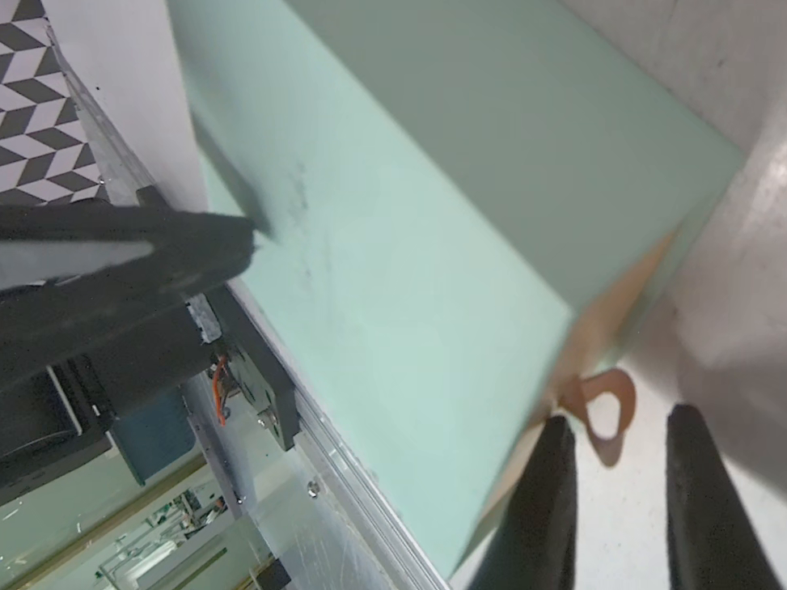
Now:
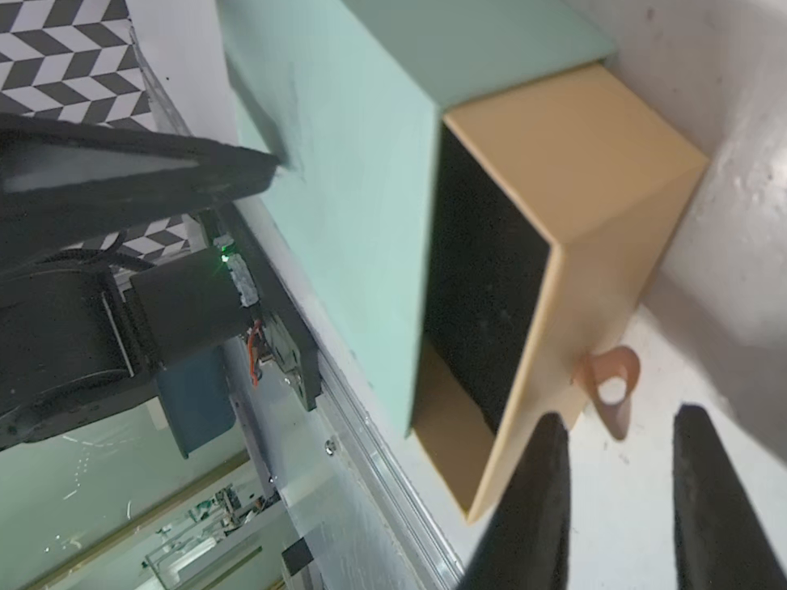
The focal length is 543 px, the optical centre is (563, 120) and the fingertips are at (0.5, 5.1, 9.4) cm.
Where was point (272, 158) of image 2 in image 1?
[247, 223]
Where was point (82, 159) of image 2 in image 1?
out of view
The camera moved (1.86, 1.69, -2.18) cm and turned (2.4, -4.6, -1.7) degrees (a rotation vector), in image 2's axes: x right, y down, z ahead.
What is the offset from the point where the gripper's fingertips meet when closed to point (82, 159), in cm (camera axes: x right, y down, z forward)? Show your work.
In image 1: out of view, so can't triangulate
Depth ≈ 11.5 cm
Right of the camera = (x − centre x) × depth / focal length = (82 − 563) × 11.5 / 543 = -10.2 cm
Down from the camera = (y − centre y) × depth / focal length = (159 − 120) × 11.5 / 543 = 0.8 cm
Offset = (right, down, depth) − fingertips = (-10.2, 0.8, 11.5) − (0.5, 5.1, 9.4) = (-10.7, -4.3, 2.1) cm
Between the fingers? no
